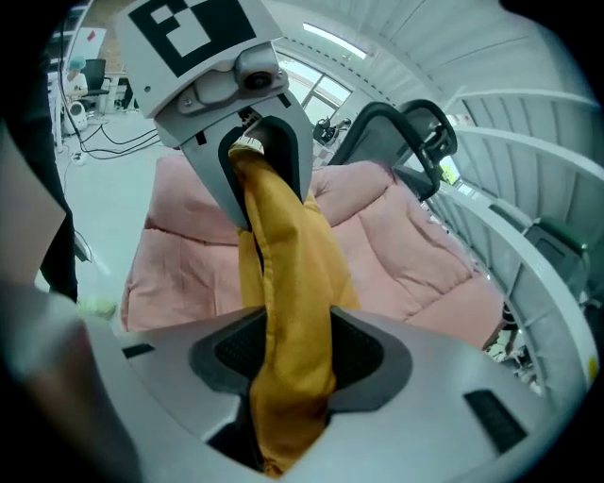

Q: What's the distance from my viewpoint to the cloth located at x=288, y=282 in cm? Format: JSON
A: {"result_cm": 9.3}
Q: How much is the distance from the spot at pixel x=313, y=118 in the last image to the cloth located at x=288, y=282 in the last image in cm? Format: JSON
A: {"result_cm": 468.1}
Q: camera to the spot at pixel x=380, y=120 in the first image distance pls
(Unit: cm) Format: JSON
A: {"result_cm": 33.7}
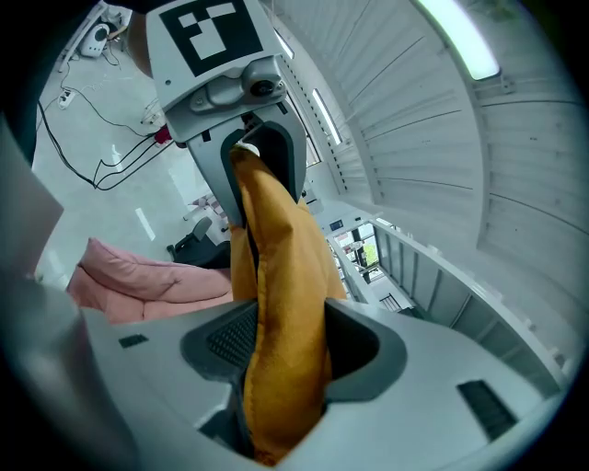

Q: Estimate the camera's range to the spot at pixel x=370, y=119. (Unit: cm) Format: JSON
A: {"result_cm": 165.0}
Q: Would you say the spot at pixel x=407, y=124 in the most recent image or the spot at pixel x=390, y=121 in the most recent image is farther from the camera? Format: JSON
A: {"result": "spot at pixel x=390, y=121 in the most recent image"}
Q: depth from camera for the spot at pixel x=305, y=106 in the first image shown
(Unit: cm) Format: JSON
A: {"result_cm": 310.5}
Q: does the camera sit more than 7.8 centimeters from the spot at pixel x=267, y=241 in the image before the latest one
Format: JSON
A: {"result": true}
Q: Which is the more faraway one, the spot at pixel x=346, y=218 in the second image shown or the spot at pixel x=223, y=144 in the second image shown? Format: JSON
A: {"result": "spot at pixel x=346, y=218 in the second image shown"}
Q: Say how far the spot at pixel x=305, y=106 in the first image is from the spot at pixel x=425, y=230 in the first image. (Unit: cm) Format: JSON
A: {"result_cm": 459.1}
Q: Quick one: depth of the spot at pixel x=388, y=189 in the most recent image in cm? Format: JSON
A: {"result_cm": 219.0}
